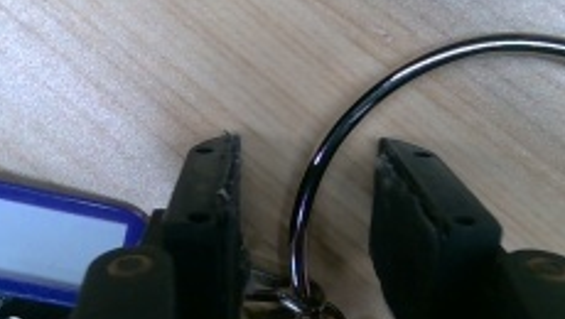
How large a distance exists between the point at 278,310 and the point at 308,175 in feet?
0.088

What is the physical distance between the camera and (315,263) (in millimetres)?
113

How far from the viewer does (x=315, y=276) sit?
0.374 feet

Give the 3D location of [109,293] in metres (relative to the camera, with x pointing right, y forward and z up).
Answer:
(-0.021, 0.063, -0.016)

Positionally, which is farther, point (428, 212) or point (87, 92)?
point (87, 92)

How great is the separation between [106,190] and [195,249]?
4.5 centimetres

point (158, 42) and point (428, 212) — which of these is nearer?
point (428, 212)

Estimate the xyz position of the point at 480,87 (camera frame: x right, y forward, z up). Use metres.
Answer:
(0.038, 0.105, 0.014)

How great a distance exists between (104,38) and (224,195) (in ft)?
0.150

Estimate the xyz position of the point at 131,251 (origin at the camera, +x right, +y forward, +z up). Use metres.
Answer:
(-0.020, 0.072, -0.012)

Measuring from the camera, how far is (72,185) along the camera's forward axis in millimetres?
107

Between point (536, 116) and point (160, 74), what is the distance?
0.074 m

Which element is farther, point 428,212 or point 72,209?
point 72,209

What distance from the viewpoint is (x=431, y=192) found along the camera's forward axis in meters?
0.077

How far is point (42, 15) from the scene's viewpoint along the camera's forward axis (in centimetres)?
9.9

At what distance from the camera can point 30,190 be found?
0.335ft

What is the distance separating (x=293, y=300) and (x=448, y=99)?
0.050 metres

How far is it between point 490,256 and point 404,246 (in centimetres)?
1.3

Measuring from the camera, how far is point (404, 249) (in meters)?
0.081

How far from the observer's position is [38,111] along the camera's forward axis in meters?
0.104

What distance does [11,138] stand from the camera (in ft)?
0.344
